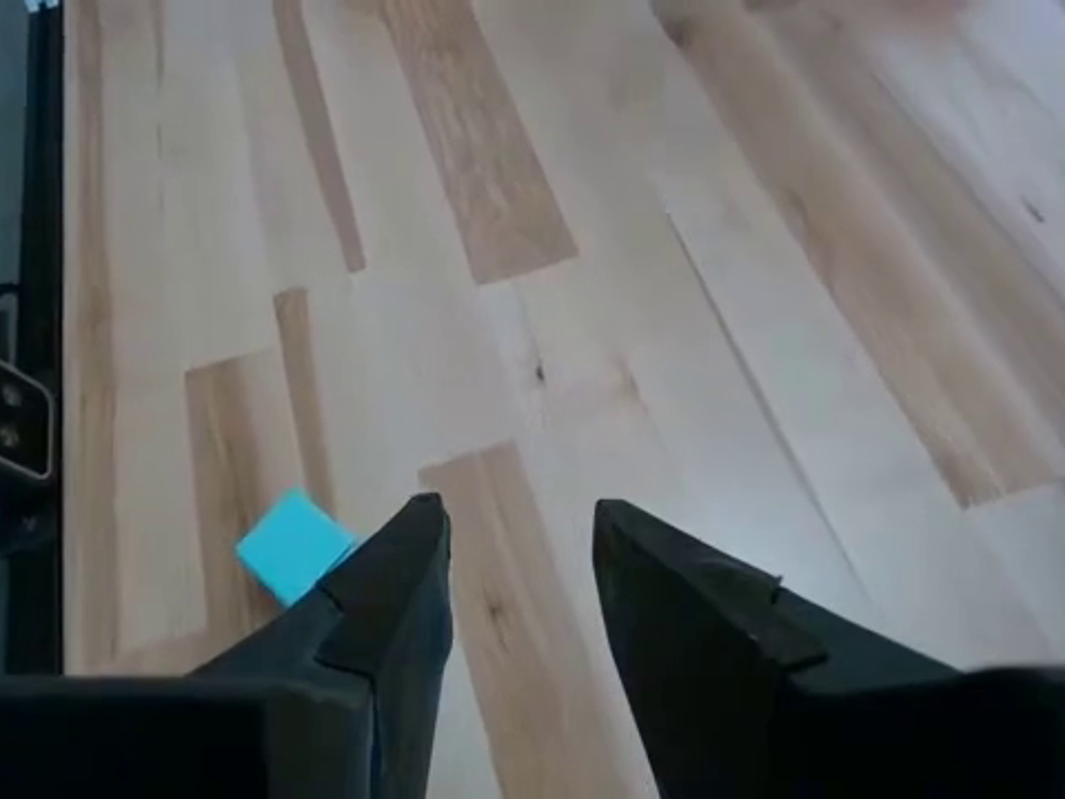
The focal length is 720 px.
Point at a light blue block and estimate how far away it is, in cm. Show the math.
Location: (298, 544)
Endpoints: (260, 580), (325, 516)
Size in pixels = √((325 − 260)² + (580 − 516)²) = 91 px
Actual size ≈ 2.9 cm
Depth = focal length × actual size / size in pixels = 720 × 2.9 / 91 = 22.9 cm
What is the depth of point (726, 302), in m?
0.293
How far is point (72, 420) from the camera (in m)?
0.308
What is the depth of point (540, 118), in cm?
35.4
